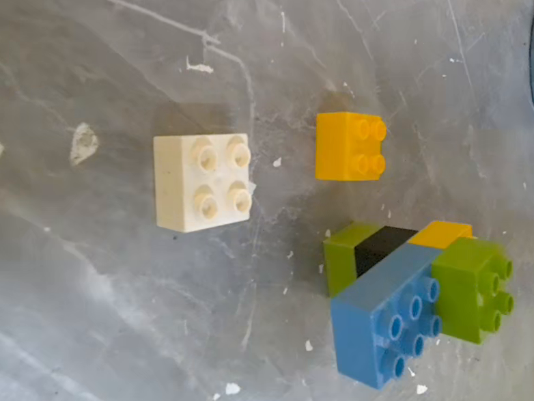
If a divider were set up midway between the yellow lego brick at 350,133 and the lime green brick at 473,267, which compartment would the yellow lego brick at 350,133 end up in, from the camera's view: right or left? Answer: left
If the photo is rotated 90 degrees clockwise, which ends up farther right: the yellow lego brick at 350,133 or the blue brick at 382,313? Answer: the yellow lego brick
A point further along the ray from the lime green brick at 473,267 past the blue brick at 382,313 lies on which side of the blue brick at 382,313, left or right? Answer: left
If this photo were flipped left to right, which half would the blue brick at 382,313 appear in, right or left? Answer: left
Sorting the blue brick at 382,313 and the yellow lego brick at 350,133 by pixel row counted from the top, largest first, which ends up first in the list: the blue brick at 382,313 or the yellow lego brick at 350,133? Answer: the blue brick
